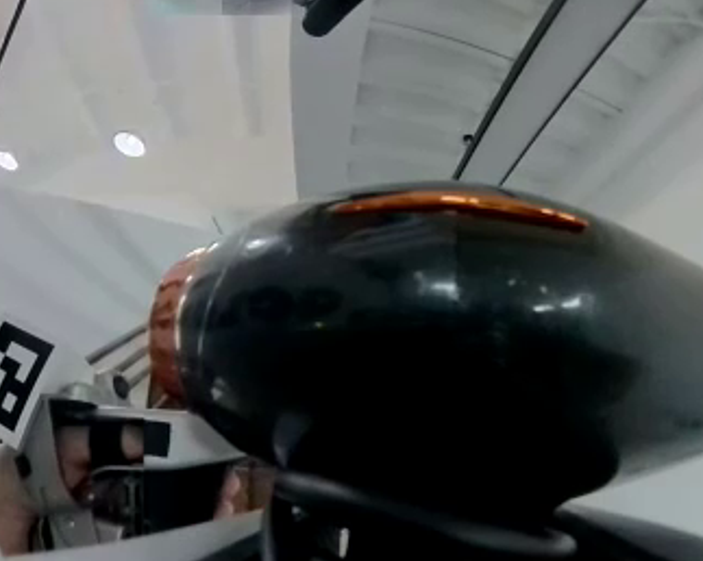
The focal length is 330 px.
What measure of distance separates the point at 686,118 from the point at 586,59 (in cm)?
57.5

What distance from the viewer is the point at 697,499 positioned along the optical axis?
50.4cm

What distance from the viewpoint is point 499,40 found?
1154mm

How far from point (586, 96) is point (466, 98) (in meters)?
0.56

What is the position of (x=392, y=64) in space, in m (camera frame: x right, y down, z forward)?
(0.128, -0.957, 1.376)

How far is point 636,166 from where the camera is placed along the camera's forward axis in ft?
3.69

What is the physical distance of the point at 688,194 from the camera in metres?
0.82

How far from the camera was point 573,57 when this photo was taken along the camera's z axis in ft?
2.58

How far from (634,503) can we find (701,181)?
52.16 inches

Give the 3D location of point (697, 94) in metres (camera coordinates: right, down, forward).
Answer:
(1.229, -0.830, 0.769)

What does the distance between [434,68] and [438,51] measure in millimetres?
85

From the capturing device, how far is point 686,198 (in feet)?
2.71

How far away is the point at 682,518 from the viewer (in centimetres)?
53.0

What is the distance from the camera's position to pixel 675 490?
23.90 inches

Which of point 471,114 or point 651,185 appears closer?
point 651,185

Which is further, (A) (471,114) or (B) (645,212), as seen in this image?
(A) (471,114)

